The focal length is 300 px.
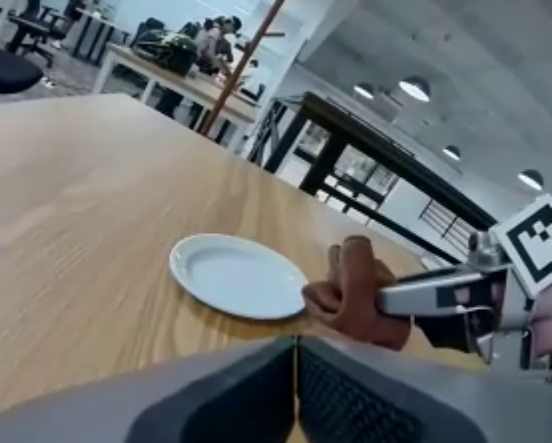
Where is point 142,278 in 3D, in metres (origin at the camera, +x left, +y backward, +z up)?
(0.116, -0.252, -0.051)

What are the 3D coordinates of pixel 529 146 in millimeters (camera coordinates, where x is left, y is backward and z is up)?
(-5594, -5271, 1523)

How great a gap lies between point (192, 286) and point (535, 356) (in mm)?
322

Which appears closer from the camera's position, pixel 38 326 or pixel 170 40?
pixel 38 326

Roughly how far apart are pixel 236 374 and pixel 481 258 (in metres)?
0.26

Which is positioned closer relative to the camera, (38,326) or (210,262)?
(38,326)

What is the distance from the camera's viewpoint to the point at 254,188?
0.64 meters

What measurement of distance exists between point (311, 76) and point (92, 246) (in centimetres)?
639.8

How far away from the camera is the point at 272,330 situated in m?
0.28

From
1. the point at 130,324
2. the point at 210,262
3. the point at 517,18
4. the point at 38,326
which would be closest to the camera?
the point at 38,326

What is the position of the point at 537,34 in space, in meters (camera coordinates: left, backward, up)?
(-3.464, -2.708, 2.381)

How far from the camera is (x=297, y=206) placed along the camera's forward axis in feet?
2.30

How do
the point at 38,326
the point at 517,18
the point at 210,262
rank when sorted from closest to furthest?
the point at 38,326
the point at 210,262
the point at 517,18

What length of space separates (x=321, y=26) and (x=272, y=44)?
147.7 cm

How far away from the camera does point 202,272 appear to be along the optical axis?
0.30 m

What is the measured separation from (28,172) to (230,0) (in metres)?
5.50

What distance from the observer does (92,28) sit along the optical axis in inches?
159.30

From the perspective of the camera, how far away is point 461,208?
1008 mm

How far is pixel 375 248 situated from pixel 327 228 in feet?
0.62

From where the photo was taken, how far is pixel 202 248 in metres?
0.33

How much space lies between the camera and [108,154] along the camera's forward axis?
0.40 m

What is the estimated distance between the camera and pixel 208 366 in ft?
0.28

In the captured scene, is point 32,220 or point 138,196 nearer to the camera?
point 32,220
